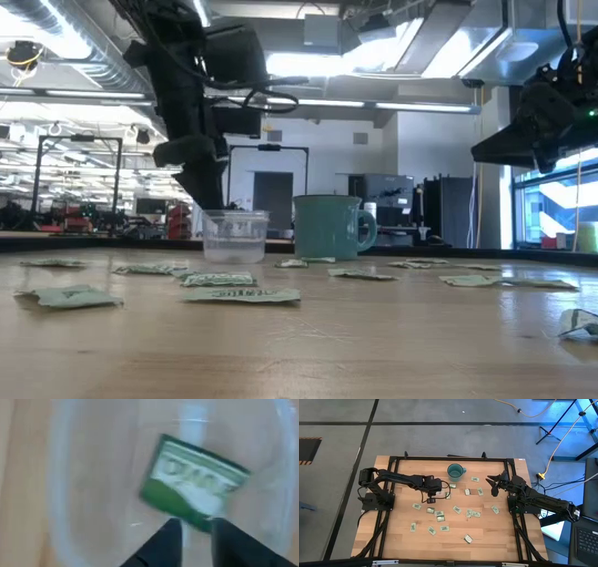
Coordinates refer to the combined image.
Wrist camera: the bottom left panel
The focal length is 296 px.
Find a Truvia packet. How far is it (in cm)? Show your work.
Position in the image: (192, 482)
Endpoints: (151, 464), (225, 501)
Span in pixels = √((225 - 151)² + (501 - 464)²) = 83 px
Physical span ≈ 4.2 cm
Depth = focal length × physical span / span in pixels = 296 × 4.2 / 83 = 15.0 cm
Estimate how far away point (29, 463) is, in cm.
17.9
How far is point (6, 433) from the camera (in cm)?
18.2
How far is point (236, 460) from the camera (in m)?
0.147
